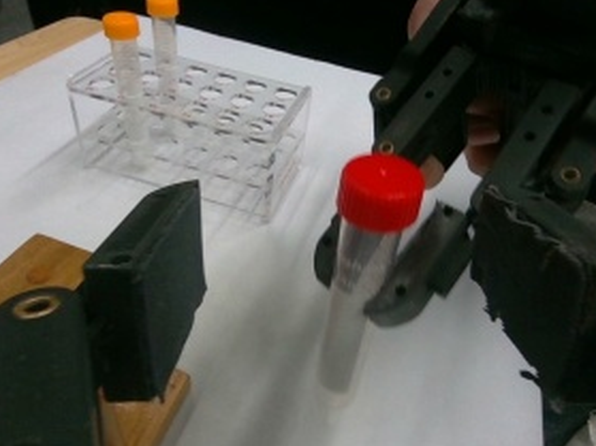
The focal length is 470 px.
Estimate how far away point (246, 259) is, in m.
0.307
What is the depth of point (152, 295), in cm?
7.6
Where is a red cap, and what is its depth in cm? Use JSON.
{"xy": [383, 184], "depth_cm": 11.3}
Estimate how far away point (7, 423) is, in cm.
4.9
